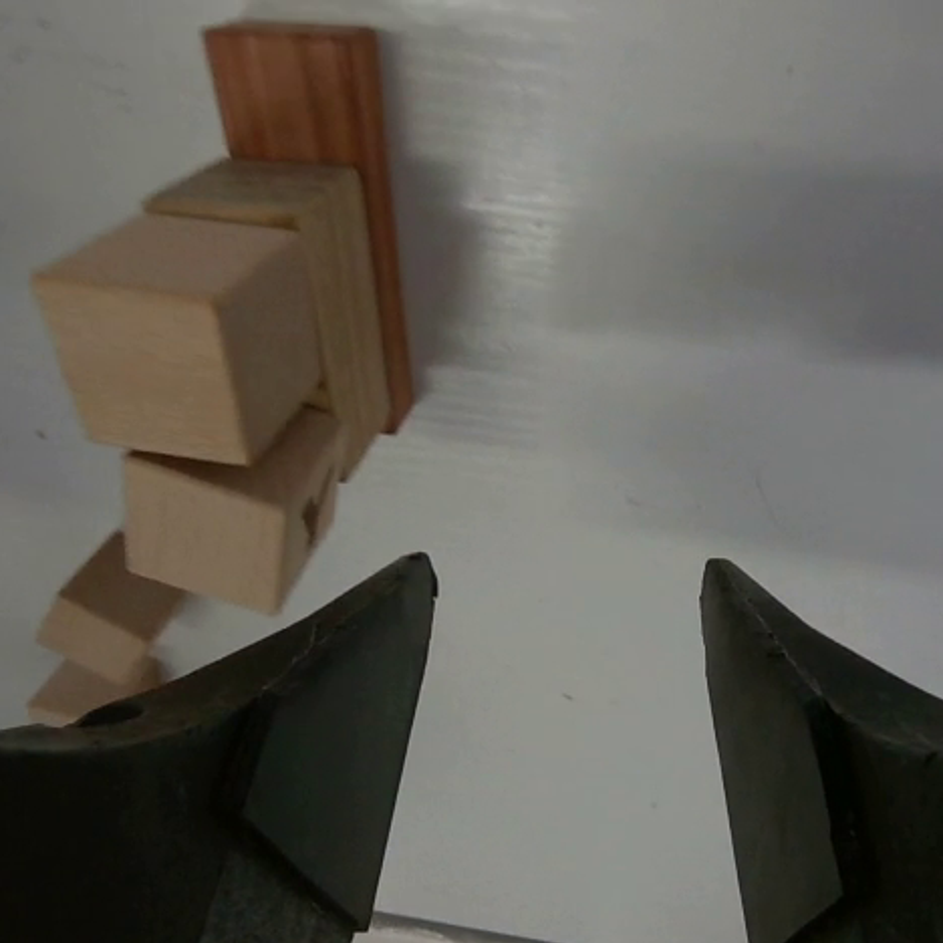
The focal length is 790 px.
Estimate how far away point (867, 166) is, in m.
0.16
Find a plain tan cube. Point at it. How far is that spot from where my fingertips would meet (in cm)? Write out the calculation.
Where the fingertips would meet: pixel (564, 578), depth ≈ 14.9 cm
Plain tan cube: pixel (180, 317), depth ≈ 11.6 cm
Ahead = object depth − fingertip depth = 11.6 − 14.9 = -3.3 cm
Right of the fingertips ≈ -5.5 cm
Down from the fingertips ≈ -4.2 cm
Total distance = √(ahead² + right² + down²) = √((-3.3)² + (-5.5)² + (-4.2)²) = 7.7 cm
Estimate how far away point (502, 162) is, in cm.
16.9
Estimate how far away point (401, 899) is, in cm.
38.6
